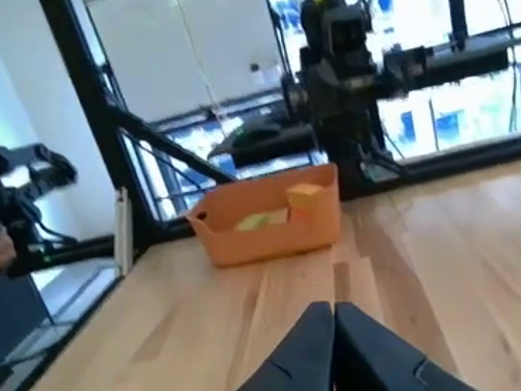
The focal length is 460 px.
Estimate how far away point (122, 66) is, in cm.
311.3
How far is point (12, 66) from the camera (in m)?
2.964
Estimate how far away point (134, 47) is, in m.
3.060
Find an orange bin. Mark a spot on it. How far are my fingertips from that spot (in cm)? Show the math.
Where the fingertips would meet: at (338, 320), depth ≈ 10.9 cm
Orange bin: at (244, 198), depth ≈ 70.8 cm
Forward = object depth - fingertip depth = 70.8 - 10.9 = 59.9 cm
Right of the fingertips ≈ -8.5 cm
Down from the fingertips ≈ -8.4 cm
Distance = √(forward² + right² + down²) = √(59.9² + (-8.5)² + (-8.4)²) = 61.1 cm
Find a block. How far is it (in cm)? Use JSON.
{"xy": [301, 192], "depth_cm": 63.2}
